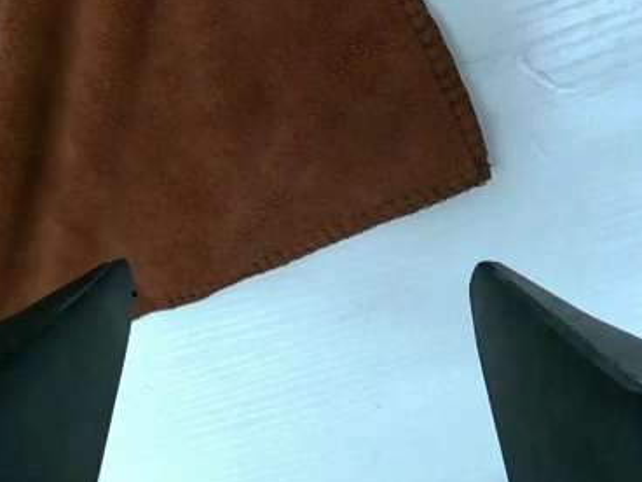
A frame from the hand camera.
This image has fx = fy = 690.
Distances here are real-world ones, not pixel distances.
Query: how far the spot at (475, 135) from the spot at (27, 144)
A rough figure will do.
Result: around 133 mm
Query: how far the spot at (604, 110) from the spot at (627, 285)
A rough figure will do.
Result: around 60 mm
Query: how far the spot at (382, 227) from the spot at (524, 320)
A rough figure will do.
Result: around 105 mm
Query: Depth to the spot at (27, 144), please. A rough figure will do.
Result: around 205 mm
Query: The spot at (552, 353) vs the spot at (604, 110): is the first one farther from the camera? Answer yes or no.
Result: no
